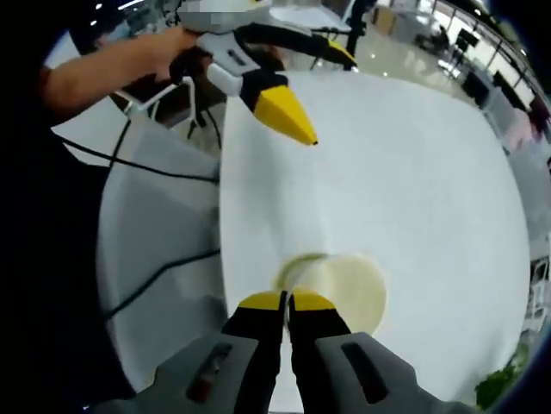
Which of the table seen at (413,172) and the white chair seen at (155,224) is at the front, depth-wise?
=> The white chair is nearer.
Measured from the camera, is the point at (143,282) farther than the point at (197,256)?
=> No
So how far away from us is the point at (409,245) in this picture? No need to be exact.
=> Somewhere near 25 centimeters.
Of the point at (284,176) and the point at (140,278), which sits deeper in the scene?
=> That would be the point at (284,176).
How far away does the point at (191,206) sit from the point where this was shot? No need to be exact.
=> The point at (191,206) sits about 26 centimeters away.
How far back from the lens is the point at (393,306)? No need to be exact.
=> Depth: 22 centimeters.
How far apart are the table seen at (413,172) and the white chair seen at (155,224) in real space, point to point? No need to be exact.
=> About 45 centimeters, straight-line.
